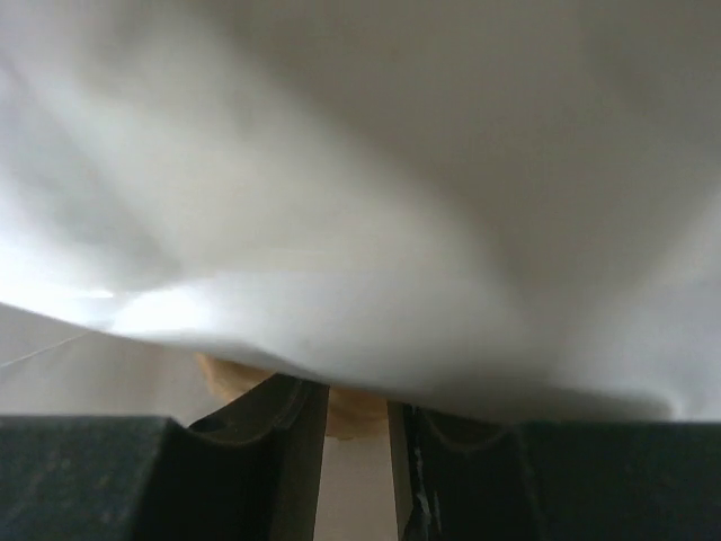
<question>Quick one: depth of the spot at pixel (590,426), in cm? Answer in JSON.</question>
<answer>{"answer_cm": 3.3}</answer>
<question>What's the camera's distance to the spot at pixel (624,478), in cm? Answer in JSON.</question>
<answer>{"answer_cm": 3.2}</answer>
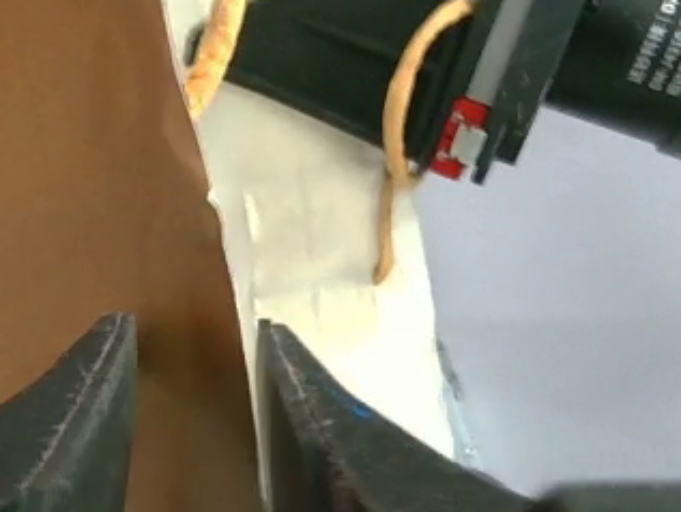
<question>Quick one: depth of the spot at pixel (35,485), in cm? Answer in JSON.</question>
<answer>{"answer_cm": 7.3}</answer>
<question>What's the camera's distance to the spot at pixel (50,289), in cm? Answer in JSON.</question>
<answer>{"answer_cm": 15.5}</answer>
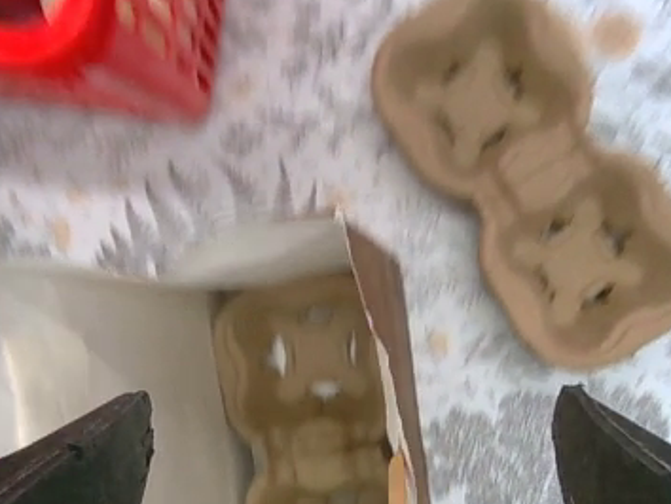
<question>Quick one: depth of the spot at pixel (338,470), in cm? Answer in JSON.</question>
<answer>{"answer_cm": 42.4}</answer>
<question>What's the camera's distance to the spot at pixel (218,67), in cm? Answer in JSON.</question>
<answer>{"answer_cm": 48.8}</answer>
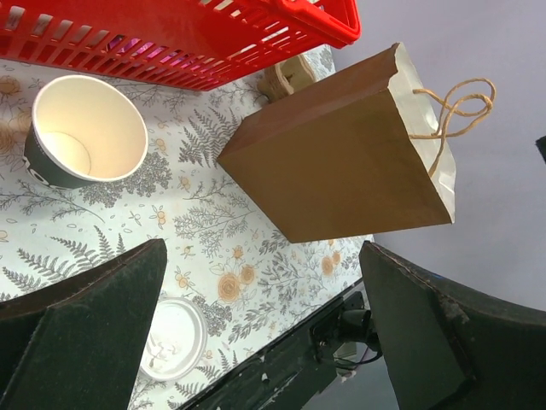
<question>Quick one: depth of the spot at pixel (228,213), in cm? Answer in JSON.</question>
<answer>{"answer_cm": 50.6}</answer>
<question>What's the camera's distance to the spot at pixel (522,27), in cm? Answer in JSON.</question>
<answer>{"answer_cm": 63.7}</answer>
